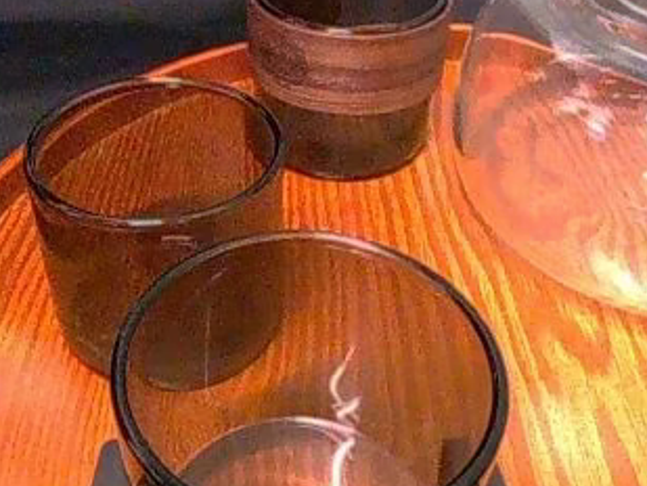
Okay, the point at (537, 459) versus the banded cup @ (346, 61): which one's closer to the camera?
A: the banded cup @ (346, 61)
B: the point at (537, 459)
B

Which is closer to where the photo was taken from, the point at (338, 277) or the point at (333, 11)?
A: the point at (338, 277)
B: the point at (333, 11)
A

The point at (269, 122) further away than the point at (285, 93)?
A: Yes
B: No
B

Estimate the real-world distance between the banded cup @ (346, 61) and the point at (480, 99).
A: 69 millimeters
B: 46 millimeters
B

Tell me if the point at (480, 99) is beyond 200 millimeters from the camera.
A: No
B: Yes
B

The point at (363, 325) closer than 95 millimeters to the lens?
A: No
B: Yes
A

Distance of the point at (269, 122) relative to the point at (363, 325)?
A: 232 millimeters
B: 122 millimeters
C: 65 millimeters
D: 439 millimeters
C

